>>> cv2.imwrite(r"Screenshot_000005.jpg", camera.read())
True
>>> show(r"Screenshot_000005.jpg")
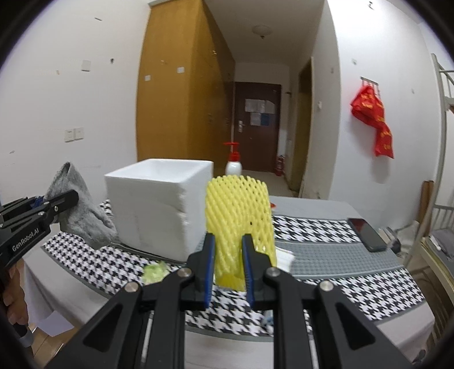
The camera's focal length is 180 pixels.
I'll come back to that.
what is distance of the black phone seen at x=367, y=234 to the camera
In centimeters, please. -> Roughly 36.1 cm.
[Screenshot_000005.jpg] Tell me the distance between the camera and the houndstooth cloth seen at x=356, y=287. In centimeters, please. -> 21.7 cm from the camera.
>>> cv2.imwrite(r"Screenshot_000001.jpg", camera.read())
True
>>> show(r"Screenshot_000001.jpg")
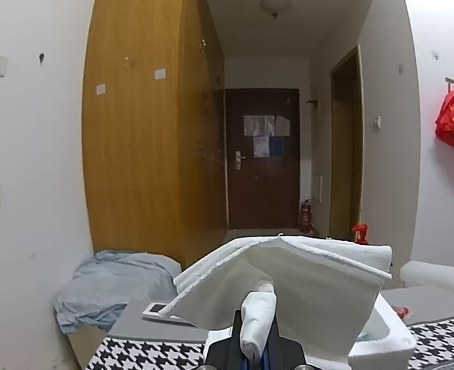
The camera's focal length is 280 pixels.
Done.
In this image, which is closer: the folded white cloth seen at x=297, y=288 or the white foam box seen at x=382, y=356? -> The folded white cloth is closest.
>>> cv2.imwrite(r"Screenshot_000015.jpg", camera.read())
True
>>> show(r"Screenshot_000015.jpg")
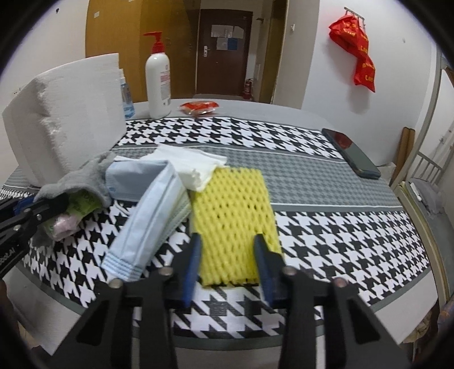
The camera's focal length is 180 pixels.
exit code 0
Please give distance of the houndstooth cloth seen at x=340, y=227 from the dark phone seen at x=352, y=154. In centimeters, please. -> Approximately 19.1 cm.
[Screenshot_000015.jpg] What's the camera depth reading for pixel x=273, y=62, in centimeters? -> Maybe 193.4 cm.
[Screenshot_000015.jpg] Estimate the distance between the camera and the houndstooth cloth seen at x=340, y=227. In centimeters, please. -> I'd say 15.9 cm.
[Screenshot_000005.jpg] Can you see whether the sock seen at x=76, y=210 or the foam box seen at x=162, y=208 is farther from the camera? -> The foam box is the more distant one.
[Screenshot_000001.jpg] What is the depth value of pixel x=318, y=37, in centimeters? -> Looks like 286.9 cm.
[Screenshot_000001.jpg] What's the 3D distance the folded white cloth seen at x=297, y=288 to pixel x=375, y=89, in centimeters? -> About 204.0 cm.
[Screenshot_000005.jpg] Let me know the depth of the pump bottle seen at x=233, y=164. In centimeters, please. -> It's 47.6 cm away.
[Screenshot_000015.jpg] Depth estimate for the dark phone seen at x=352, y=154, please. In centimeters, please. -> About 26.5 cm.
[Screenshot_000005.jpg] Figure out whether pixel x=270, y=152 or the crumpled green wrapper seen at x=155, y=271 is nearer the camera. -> It looks like the crumpled green wrapper seen at x=155, y=271 is nearer.
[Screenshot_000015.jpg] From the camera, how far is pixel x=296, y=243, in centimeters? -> I'd estimate 14.4 cm.
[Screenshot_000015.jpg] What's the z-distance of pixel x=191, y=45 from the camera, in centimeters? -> Roughly 211.5 cm.
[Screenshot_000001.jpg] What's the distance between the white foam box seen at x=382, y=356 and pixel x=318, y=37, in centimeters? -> Roughly 346.2 cm.
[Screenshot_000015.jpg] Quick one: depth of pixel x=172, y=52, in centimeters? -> Approximately 150.2 cm.
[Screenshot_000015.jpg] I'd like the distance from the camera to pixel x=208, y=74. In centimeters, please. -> Depth: 298.7 cm.
